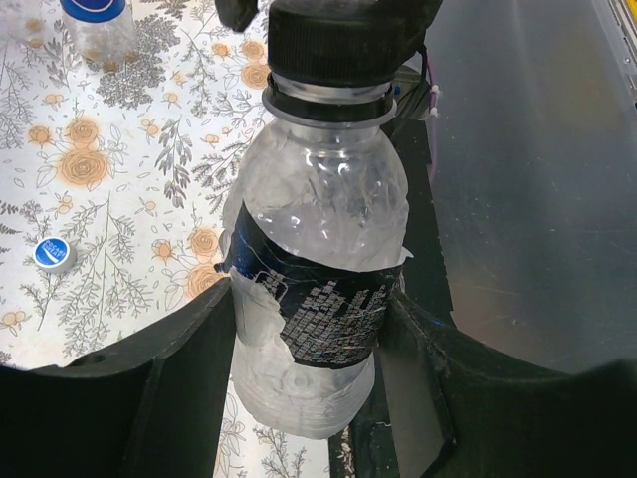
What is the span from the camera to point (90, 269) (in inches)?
13.80

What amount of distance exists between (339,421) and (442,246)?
0.328 meters

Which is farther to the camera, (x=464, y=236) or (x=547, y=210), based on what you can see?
(x=547, y=210)

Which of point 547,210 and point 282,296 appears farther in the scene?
point 547,210

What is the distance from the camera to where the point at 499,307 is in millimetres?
426

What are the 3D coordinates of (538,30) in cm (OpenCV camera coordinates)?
(37.0, -34.4, 62.5)

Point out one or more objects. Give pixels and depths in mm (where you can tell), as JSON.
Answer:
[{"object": "clear bottle", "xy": [318, 249]}, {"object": "black cap", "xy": [333, 40], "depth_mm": 75}]

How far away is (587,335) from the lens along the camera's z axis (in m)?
0.438

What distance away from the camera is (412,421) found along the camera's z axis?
9.5 centimetres

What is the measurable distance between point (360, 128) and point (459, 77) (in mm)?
540

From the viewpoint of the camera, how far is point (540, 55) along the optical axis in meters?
0.602

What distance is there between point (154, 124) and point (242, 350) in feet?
1.164

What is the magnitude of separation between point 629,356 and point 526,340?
0.440 ft

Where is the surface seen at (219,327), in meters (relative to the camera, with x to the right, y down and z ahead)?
(-0.028, 0.026, 0.118)

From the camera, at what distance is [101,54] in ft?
1.356

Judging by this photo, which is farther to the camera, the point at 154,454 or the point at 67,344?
the point at 67,344

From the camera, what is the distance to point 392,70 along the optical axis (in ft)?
0.276

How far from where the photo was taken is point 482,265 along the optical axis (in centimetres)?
44.1
